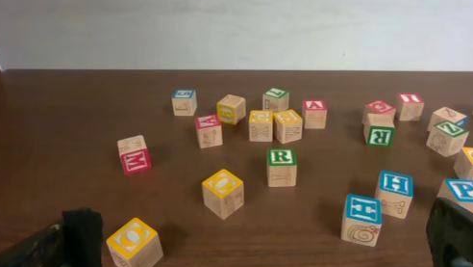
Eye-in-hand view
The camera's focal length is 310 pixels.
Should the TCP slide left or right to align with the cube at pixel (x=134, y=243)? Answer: From what I can see, left.
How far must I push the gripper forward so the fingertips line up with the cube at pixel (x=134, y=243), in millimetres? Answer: Close to 107 mm.
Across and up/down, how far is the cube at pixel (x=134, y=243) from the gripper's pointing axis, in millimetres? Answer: It's 96 mm to the left and 132 mm down in the gripper's frame.
